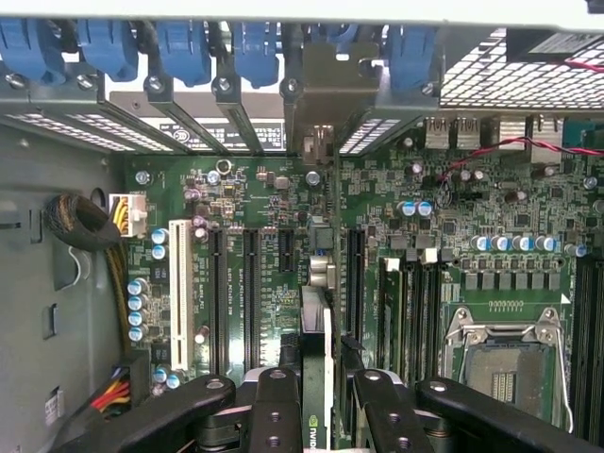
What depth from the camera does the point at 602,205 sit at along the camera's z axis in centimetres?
22.8

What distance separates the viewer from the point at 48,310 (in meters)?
0.162

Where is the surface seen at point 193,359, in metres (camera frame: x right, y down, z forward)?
(-0.064, 0.077, 0.221)

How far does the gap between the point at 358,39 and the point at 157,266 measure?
0.553ft

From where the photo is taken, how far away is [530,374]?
23.1 cm

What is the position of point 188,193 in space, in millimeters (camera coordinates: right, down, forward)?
(-67, -22, 219)

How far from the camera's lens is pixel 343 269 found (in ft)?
0.728

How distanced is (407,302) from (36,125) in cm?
20.3

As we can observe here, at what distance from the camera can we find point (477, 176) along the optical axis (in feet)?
0.702

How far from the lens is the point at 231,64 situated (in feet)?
0.352

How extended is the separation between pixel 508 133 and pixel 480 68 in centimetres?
7.8

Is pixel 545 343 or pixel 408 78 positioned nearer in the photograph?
pixel 408 78

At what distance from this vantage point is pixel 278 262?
223 mm

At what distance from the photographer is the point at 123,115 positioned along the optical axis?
130mm

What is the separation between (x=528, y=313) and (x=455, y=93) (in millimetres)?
150

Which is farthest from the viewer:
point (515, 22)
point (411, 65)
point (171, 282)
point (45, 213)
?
point (171, 282)

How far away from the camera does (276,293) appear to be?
22.4 centimetres

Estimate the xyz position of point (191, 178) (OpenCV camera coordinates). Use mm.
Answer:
(-65, -31, 219)

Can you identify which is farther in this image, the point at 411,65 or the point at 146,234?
the point at 146,234

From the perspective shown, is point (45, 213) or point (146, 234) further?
point (146, 234)

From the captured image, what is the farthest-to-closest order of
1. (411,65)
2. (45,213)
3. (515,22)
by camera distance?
(45,213) → (411,65) → (515,22)

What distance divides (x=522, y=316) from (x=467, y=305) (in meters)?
0.036

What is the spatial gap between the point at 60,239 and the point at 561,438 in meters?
0.181
